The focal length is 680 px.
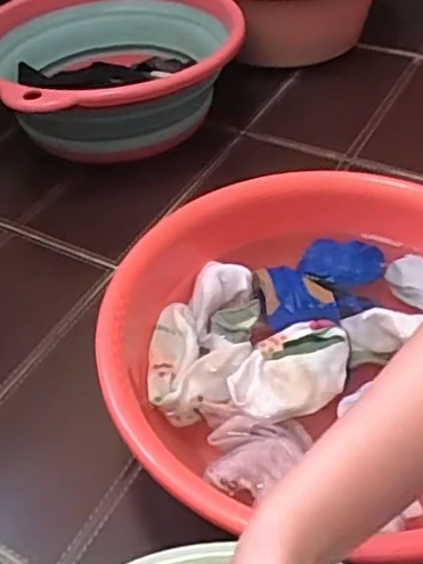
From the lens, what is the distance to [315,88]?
1.01 m

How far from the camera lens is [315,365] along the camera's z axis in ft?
1.80

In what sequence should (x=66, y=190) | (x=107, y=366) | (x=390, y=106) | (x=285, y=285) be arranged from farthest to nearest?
(x=390, y=106) → (x=66, y=190) → (x=285, y=285) → (x=107, y=366)

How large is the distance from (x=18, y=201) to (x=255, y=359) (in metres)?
0.46

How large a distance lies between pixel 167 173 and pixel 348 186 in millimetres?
300

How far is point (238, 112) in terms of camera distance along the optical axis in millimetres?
1008

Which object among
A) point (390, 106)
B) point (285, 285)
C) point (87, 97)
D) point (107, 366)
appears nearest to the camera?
point (107, 366)

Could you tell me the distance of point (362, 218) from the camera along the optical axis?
65.7cm

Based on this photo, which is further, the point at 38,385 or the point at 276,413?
the point at 38,385

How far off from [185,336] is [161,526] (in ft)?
0.50

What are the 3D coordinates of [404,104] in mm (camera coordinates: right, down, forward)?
(271, -251, 956)

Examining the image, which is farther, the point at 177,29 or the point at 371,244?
the point at 177,29

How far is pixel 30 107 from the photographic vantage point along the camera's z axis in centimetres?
73.4

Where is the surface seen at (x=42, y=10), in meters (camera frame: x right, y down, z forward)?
(-0.246, -0.395, 0.964)

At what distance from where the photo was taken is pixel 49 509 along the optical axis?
0.60 m

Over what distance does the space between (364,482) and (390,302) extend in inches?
13.56

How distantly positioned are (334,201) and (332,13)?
1.486 feet

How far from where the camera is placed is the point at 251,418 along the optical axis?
518mm

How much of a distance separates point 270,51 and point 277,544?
811 millimetres

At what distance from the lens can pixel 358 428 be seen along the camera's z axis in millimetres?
323

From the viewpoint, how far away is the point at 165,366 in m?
0.56

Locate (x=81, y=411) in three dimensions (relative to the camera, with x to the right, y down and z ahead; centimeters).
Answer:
(-12.4, 12.3, 64.9)

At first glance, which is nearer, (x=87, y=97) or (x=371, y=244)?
(x=371, y=244)
